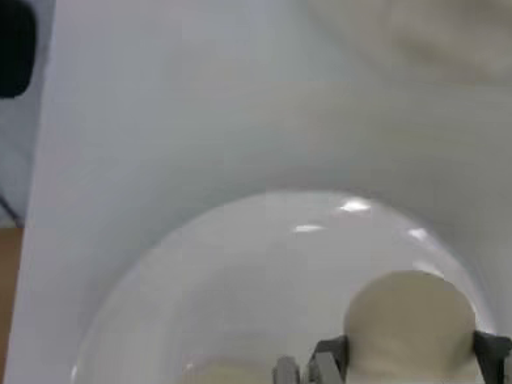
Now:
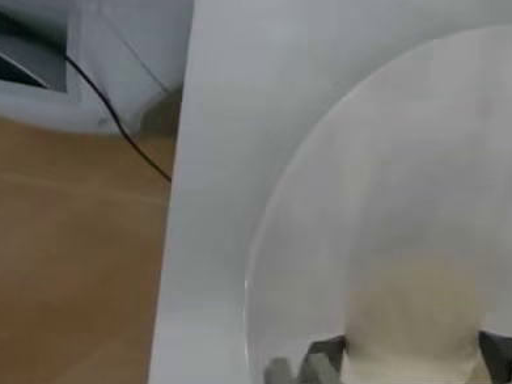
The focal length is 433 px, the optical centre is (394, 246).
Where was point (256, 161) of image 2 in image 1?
[83, 301]
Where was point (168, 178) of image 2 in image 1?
hidden
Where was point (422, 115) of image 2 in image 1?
[211, 260]
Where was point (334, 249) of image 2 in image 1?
[147, 365]
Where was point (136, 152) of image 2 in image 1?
hidden
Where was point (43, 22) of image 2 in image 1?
out of view
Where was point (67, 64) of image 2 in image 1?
out of view
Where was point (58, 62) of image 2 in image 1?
out of view
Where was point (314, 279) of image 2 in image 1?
out of view
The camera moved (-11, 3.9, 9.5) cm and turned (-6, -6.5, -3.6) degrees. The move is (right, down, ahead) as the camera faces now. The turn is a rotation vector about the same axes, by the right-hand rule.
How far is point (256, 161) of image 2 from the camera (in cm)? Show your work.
Match in image 1: (83, 301)
Lens distortion: small
Corrected for the turn = (83, 301) rotated by (6, 6.5, 3.6) degrees = (152, 236)
Disparity in x = 152 − 256 = -104 px
Pixels from centre = 152 − 394 = -242 px
Depth = (focal length × move right − pixels from centre × move ahead) / disparity = (433 × (-11) − (-242) × 9.5) / (-104) = (-4763 − (-2299)) / (-104) = -2464 / (-104) = 23.7 cm
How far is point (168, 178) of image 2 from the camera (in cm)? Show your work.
Match in image 1: hidden, so can't triangulate
Estimated depth ≈ 92.0 cm
